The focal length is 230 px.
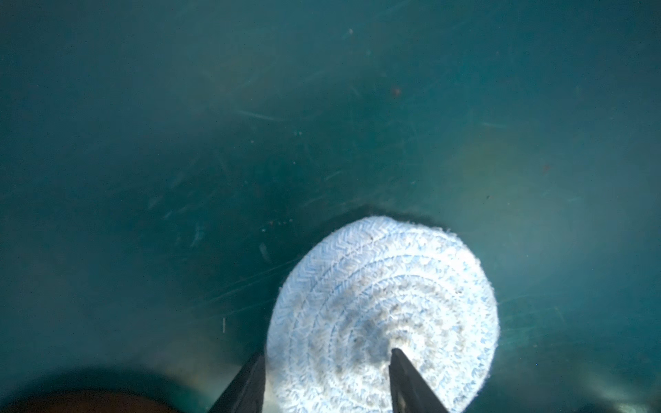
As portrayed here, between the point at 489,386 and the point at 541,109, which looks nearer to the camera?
the point at 541,109

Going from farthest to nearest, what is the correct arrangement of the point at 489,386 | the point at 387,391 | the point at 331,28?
the point at 489,386 → the point at 387,391 → the point at 331,28

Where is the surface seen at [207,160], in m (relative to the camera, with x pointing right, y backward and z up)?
(-0.041, -0.079, 0.022)

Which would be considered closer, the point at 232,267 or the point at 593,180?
the point at 232,267

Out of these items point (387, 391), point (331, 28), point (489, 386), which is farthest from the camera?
point (489, 386)

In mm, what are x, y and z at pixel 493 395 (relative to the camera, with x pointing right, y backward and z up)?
(91, -124, -84)

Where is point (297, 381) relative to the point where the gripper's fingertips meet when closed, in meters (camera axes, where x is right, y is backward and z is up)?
(-0.011, 0.000, -0.008)

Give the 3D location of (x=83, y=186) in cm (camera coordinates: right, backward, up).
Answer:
(-7.8, -7.5, 1.3)

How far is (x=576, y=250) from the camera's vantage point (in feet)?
0.376

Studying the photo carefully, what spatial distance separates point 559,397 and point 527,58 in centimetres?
17.1

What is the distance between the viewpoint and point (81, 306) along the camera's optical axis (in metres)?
0.081

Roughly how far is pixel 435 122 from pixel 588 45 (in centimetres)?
7.3

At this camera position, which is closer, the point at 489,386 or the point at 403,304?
the point at 403,304

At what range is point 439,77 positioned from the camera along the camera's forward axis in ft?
0.287

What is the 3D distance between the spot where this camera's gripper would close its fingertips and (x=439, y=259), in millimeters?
61

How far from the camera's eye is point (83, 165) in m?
0.074

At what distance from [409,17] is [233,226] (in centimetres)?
9.4

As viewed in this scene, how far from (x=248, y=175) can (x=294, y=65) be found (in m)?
0.038

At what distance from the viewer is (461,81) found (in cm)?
8.9

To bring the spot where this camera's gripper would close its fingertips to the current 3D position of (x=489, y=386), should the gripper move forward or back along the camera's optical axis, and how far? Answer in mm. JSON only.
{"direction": "forward", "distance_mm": 28}

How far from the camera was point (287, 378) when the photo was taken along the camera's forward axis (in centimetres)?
9.4

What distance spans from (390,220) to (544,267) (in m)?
0.087

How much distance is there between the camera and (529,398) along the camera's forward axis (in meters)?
0.130

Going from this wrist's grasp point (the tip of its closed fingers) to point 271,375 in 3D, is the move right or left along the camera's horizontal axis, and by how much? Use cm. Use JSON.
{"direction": "left", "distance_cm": 2.1}

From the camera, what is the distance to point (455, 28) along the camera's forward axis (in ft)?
0.280

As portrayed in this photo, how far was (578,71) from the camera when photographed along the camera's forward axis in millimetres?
97
